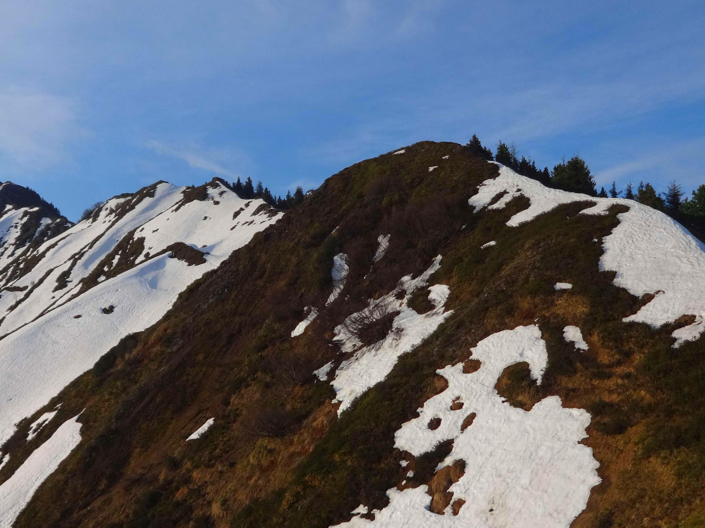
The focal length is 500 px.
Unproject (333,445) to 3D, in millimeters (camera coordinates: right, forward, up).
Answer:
(-1145, 29727, -11002)

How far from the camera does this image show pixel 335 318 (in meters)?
43.3

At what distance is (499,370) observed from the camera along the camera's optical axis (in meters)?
27.7

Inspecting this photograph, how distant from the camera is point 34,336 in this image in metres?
66.3

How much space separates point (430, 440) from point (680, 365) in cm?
1222

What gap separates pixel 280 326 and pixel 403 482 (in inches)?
974

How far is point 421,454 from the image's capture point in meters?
25.9

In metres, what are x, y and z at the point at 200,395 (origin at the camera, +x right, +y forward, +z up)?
(-13.71, 44.59, -11.99)

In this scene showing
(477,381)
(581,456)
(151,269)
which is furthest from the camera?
(151,269)

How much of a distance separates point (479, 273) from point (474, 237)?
6.10 meters

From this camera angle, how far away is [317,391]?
36.2 meters

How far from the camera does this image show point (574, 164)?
6593 cm

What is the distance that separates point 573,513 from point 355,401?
15.7 metres

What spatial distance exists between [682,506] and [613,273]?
50.7 feet

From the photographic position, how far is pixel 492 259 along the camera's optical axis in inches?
1515

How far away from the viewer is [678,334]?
23.7 metres

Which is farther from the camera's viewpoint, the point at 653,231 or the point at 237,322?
the point at 237,322

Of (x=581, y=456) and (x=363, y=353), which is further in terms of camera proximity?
(x=363, y=353)

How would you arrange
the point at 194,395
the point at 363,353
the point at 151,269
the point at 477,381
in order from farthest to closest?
the point at 151,269 > the point at 194,395 > the point at 363,353 > the point at 477,381

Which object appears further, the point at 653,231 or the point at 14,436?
the point at 14,436

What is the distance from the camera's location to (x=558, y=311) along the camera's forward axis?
2899cm

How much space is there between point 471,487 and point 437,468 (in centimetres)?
241

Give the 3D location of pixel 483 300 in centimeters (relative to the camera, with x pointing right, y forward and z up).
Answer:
(875, 3356, -249)
